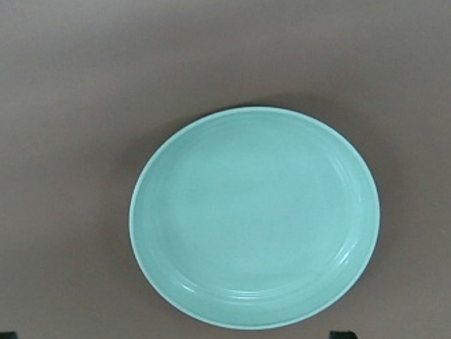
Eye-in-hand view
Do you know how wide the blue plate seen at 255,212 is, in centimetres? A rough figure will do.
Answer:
Around 20 cm, I'd say.
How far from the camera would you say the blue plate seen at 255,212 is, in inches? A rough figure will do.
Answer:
Close to 17 in.
